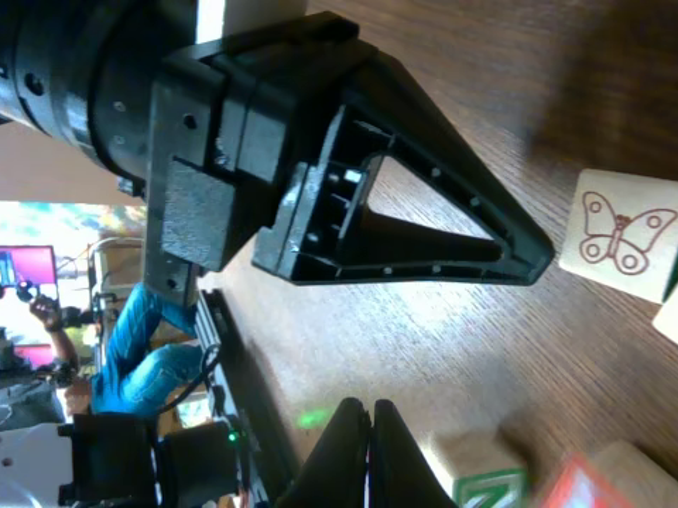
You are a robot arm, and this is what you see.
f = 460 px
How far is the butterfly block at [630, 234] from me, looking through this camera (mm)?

114 millimeters, roughly.

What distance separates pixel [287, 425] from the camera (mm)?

Depth: 392 millimeters.

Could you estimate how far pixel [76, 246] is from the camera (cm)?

Looks like 238 centimeters.

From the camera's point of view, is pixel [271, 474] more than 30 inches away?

No

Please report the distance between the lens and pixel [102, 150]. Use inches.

About 5 inches.

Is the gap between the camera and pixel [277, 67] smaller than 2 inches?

No

